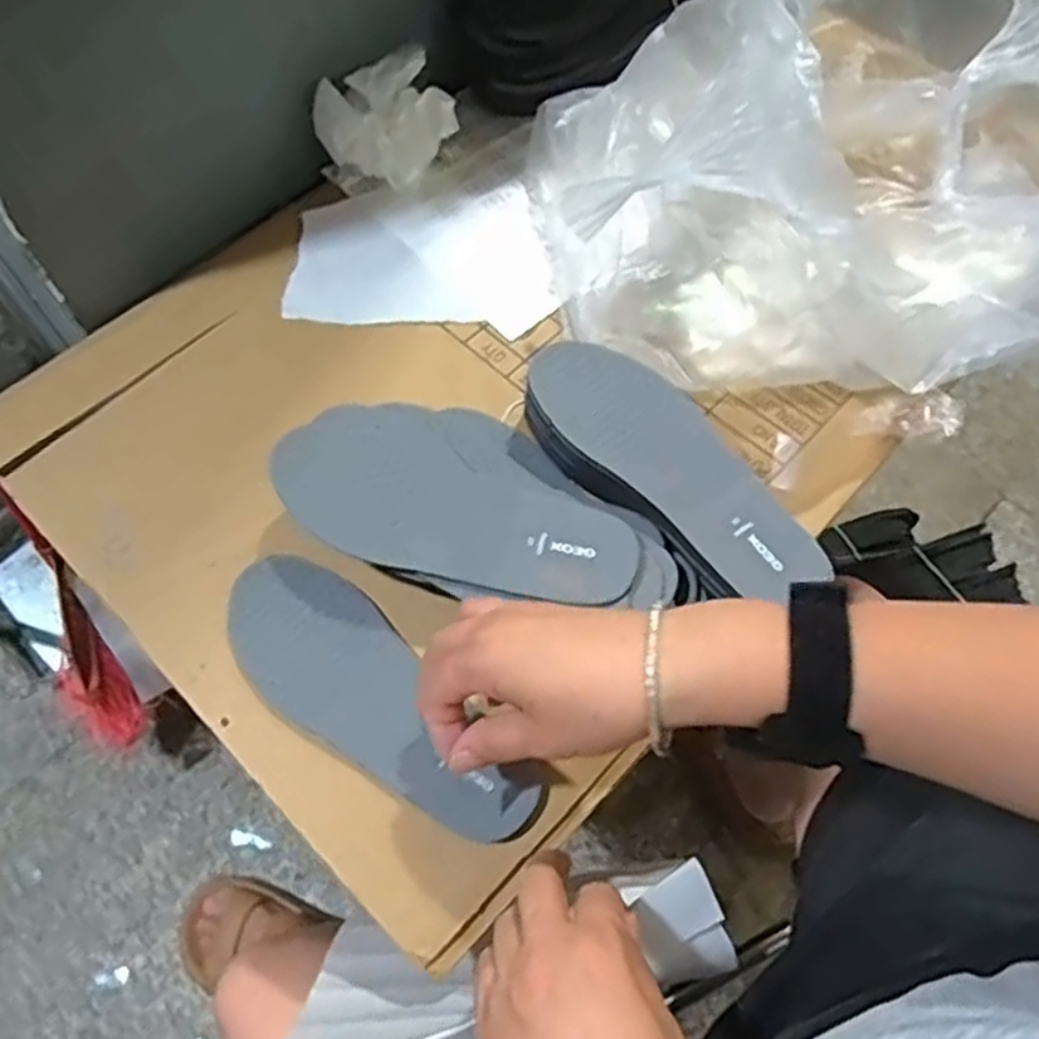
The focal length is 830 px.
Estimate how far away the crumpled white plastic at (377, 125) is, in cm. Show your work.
Edge pixels: (336, 166), (453, 97)
Physical size ≈ 9.6 cm
Apparent size = sqrt((453 - 336)^2 + (166 - 97)^2) = 136 px
Depth = focal length * physical size / apparent size = 830 * 9.6 / 136 = 58.6 cm
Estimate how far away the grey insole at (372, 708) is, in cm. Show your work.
Edge pixels: (240, 574), (508, 841)
Physical size ≈ 19.9 cm
Apparent size = sqrt((508 - 240)^2 + (841 - 574)^2) = 378 px
Depth = focal length * physical size / apparent size = 830 * 19.9 / 378 = 43.7 cm
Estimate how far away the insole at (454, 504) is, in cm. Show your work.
Edge pixels: (273, 451), (640, 546)
Physical size ≈ 20.4 cm
Apparent size = sqrt((640 - 273)^2 + (546 - 451)^2) = 379 px
Depth = focal length * physical size / apparent size = 830 * 20.4 / 379 = 44.7 cm
